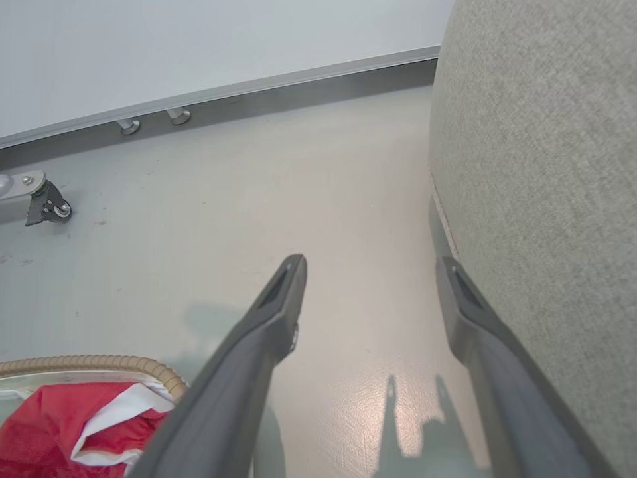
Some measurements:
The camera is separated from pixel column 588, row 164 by 10.4 cm.
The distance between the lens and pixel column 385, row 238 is 43.0 cm.
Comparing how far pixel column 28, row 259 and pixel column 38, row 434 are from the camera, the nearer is pixel column 38, row 434.
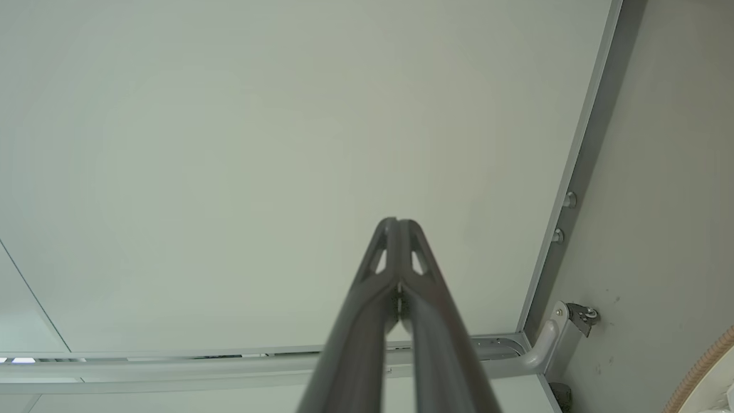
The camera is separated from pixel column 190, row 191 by 67.6 cm.
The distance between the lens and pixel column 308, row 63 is 58.0 cm.
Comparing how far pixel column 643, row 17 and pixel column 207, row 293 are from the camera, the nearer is pixel column 643, row 17.
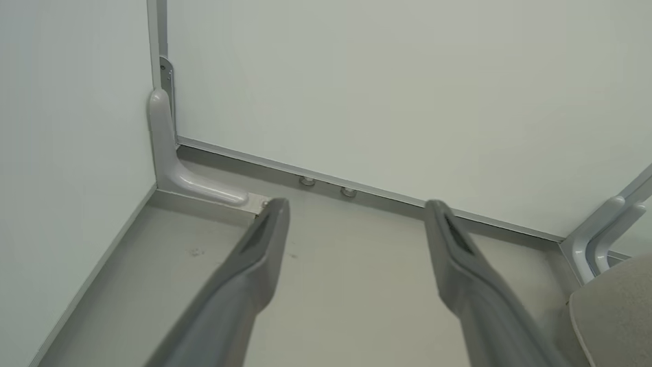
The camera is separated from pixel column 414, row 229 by 79.5 cm.
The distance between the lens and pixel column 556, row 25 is 48.7 cm.
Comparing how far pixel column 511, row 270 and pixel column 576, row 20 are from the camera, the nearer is pixel column 576, row 20.
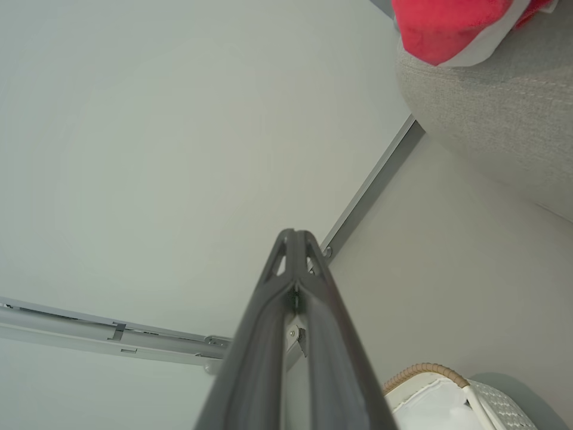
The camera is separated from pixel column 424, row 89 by 30.3 cm.
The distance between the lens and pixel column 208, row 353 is 88.6 cm.
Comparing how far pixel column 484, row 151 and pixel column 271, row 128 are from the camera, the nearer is pixel column 484, row 151.
